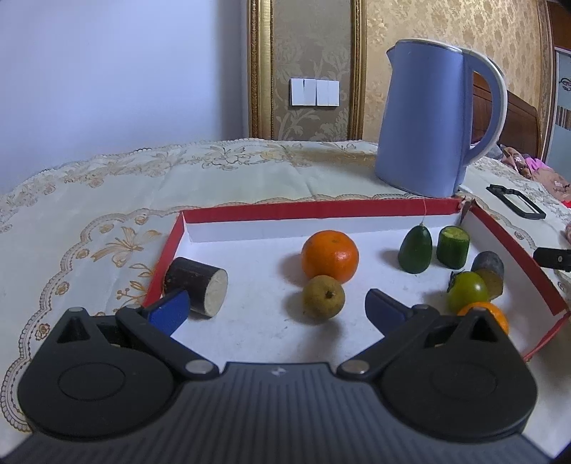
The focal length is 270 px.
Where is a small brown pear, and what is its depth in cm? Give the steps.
Location: (323, 298)
Opposite edges: (312, 316), (334, 278)
Apparent size = sqrt((334 - 312)^2 + (316 - 278)^2) = 44 px
True size: about 2.8 cm
Distance from the camera = focal length * true size / apparent size = 270 * 2.8 / 44 = 17.2 cm
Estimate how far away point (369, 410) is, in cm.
4.2
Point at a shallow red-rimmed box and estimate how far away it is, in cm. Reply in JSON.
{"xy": [357, 206], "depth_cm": 24.8}
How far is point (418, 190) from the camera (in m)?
0.35
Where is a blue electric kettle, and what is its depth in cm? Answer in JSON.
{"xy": [428, 118], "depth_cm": 29.8}
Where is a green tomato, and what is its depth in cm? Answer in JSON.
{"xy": [467, 291], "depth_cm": 15.1}
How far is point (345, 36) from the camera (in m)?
0.70
